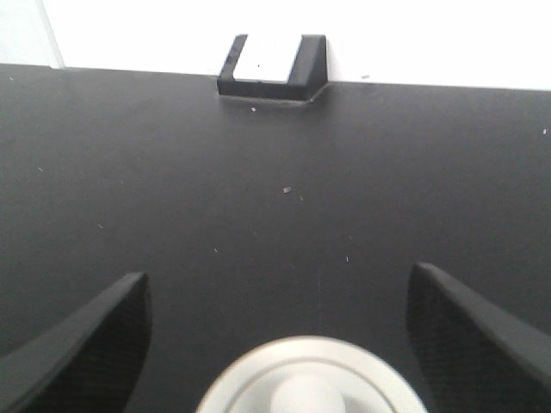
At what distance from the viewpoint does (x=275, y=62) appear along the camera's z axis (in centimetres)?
61.4

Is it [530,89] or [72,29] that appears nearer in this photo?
[530,89]

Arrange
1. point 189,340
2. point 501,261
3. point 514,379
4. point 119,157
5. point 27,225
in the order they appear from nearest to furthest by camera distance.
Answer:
point 514,379 → point 189,340 → point 501,261 → point 27,225 → point 119,157

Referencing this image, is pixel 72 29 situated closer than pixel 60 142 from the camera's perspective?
No

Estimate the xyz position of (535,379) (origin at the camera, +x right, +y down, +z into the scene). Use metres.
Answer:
(0.040, 0.029, 0.066)

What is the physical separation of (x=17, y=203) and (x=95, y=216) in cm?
10.2

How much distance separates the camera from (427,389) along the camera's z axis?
0.230m

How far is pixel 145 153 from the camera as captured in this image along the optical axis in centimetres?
50.8

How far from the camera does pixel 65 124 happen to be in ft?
2.017

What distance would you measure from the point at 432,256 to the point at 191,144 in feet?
1.033

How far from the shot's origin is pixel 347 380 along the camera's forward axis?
0.142 metres

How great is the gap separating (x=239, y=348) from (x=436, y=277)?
0.597 feet

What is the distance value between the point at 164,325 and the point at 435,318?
219 mm

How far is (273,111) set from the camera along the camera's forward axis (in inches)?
22.76

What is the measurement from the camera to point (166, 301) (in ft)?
0.990

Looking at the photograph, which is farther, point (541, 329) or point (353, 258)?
point (353, 258)

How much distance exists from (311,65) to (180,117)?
19.7 cm

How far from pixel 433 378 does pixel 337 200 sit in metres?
0.282

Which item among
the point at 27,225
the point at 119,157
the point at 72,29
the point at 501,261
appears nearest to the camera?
the point at 501,261

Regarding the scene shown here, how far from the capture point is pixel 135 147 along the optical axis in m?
0.525

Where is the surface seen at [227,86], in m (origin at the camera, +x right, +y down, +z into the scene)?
(-0.071, -0.158, 0.636)

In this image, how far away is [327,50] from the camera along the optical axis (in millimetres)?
637

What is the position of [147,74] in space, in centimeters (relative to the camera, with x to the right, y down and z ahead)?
(-23.7, -21.9, 79.4)
